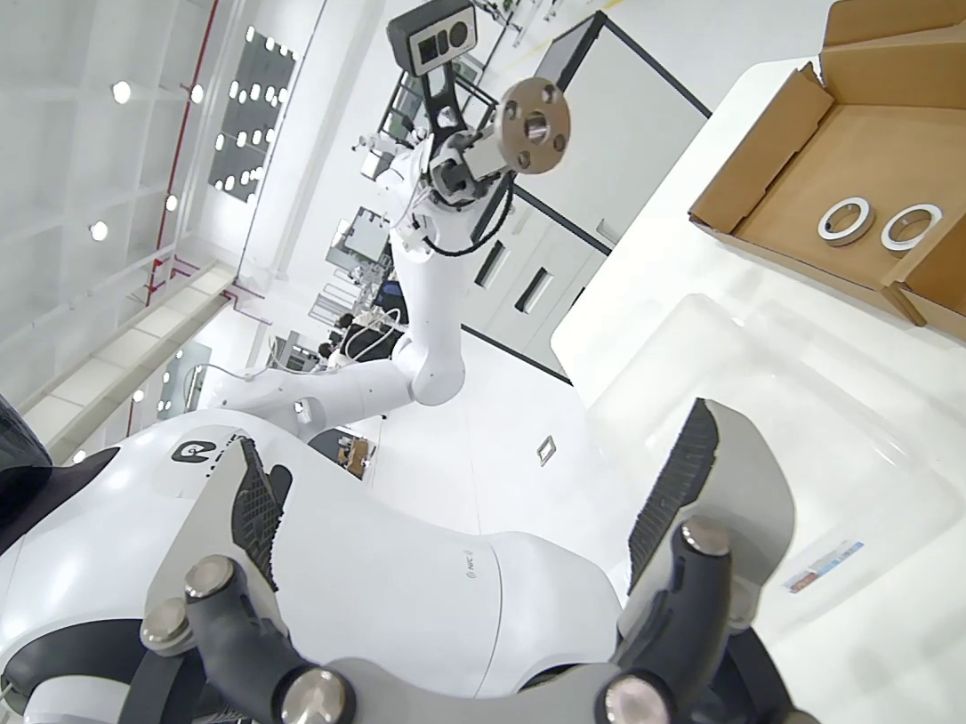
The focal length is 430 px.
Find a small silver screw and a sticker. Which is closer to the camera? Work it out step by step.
Small silver screw: pixel (313, 703), depth: about 5.6 cm
Sticker: pixel (827, 563), depth: about 33.5 cm
Comparison: 5.6 < 33.5
Answer: small silver screw
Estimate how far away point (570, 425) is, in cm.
180.8
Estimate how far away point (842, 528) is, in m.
0.332
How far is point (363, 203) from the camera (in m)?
4.844
